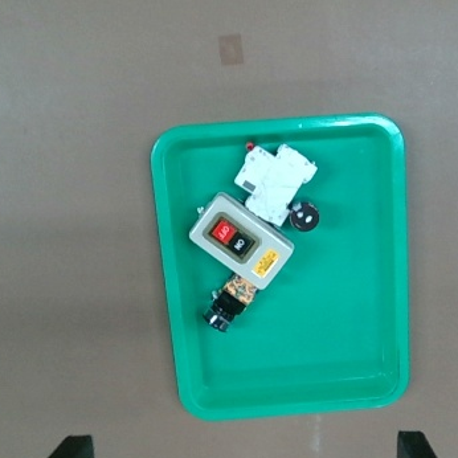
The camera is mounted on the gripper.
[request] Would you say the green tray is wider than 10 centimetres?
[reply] Yes
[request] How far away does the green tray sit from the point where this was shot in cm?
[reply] Roughly 60.4 centimetres.
